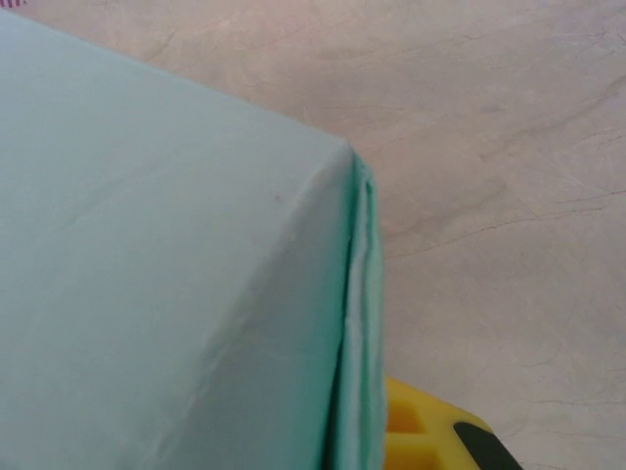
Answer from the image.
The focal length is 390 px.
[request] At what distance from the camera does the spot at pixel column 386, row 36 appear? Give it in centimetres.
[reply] I'd say 27.8 centimetres.
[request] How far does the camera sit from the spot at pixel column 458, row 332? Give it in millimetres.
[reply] 196 millimetres or so.
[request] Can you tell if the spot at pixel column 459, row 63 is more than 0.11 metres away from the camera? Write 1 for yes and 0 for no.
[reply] 1
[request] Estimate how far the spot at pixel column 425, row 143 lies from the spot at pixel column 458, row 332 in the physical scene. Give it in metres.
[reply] The distance is about 0.115 metres.
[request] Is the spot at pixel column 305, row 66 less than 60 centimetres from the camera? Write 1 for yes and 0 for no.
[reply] 1
